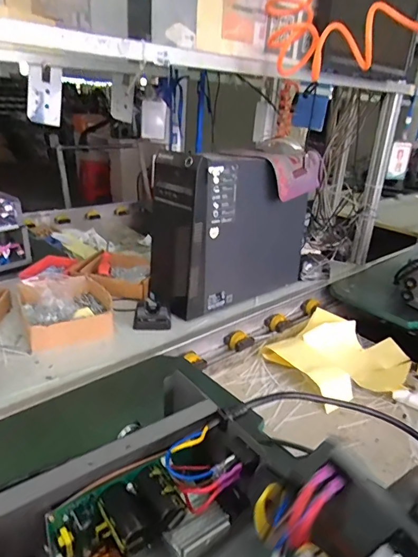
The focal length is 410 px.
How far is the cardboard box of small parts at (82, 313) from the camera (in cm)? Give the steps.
Opposite edges: (21, 316), (112, 300)
Real size: about 21.2 cm
Size in the image = sqrt((112 - 21)^2 + (316 - 300)^2) = 92 px
Depth = focal length * real size / size in the image = 410 * 21.2 / 92 = 94.5 cm
